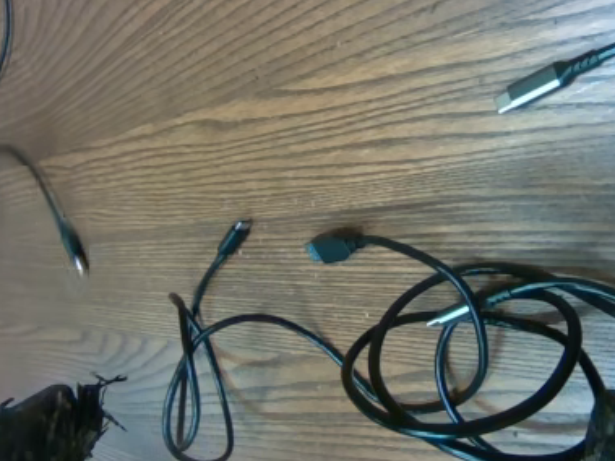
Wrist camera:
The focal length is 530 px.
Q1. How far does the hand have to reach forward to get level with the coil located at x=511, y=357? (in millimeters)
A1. Roughly 133 mm

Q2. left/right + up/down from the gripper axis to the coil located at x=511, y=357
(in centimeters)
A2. Right by 8.0 cm, down by 9.5 cm

